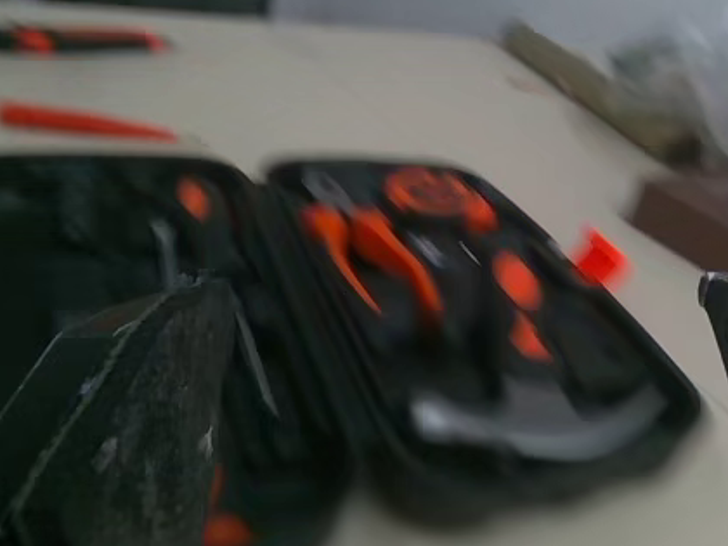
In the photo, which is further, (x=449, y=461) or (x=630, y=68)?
(x=630, y=68)

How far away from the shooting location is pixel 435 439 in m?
0.246

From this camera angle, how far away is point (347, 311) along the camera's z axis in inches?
11.32

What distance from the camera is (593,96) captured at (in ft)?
2.274

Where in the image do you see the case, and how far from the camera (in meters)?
[389,314], 0.297 meters

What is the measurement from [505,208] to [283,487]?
223 millimetres

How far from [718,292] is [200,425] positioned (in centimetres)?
7.3

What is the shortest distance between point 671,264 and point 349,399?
11.31 inches

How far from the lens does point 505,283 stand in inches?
12.53

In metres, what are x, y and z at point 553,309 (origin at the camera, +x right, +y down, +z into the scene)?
(0.090, 0.017, 0.317)

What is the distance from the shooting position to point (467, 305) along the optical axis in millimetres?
313

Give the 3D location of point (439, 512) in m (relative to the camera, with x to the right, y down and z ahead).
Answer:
(0.025, 0.078, 0.227)

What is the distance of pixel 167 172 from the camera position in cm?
37.3

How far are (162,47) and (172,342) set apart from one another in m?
0.616

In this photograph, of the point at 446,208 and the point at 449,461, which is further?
the point at 446,208

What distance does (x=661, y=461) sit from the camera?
25.2 centimetres

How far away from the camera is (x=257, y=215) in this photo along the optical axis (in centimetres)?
34.3

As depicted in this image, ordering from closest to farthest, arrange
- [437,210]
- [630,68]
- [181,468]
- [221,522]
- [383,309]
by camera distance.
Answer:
1. [181,468]
2. [221,522]
3. [383,309]
4. [437,210]
5. [630,68]
